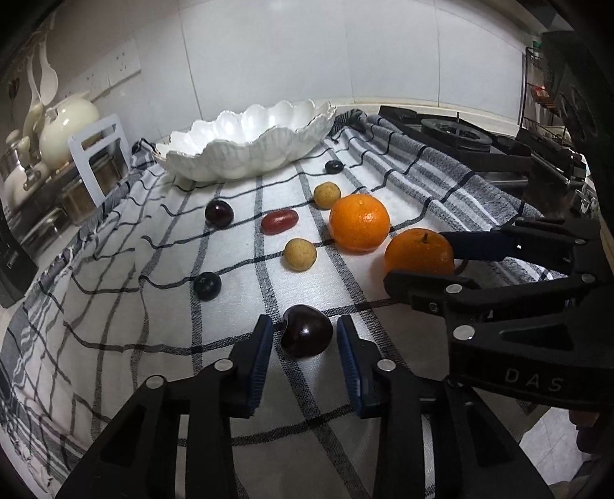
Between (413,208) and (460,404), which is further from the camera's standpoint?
(413,208)

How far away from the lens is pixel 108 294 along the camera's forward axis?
0.560ft

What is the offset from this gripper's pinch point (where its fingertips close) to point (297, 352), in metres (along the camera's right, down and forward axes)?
(-0.003, 0.011, -0.019)

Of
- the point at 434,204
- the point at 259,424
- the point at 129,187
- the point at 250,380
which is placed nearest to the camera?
the point at 250,380

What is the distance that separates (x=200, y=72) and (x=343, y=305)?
0.51 meters

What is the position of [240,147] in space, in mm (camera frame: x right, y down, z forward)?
(-67, -117, 218)

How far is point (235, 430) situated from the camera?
94mm

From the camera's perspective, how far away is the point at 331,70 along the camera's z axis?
38.3cm

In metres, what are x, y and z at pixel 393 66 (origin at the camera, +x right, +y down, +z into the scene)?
(0.207, -0.453, 0.380)

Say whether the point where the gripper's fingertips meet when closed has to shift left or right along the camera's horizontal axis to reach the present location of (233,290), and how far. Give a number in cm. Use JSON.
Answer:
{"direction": "left", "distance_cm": 5.0}

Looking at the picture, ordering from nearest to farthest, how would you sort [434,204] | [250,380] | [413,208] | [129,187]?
[250,380], [434,204], [413,208], [129,187]

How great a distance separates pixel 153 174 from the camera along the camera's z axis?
1.239 ft

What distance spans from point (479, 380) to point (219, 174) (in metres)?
0.29

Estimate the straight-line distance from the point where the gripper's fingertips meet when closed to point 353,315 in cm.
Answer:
3.0

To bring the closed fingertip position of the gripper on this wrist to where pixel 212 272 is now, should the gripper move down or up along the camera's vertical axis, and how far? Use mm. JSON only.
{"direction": "up", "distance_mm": 26}

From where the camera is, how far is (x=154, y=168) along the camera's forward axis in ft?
1.26

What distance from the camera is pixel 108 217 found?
0.27 meters

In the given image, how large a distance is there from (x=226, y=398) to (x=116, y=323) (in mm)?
156

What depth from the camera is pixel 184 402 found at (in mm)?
61

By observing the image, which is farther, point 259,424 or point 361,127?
point 361,127

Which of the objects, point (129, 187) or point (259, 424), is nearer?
point (259, 424)

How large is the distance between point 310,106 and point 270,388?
424 millimetres

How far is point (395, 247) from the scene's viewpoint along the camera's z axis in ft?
0.43

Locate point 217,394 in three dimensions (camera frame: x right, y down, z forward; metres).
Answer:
(-0.027, 0.042, 0.062)

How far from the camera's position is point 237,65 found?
0.34 meters
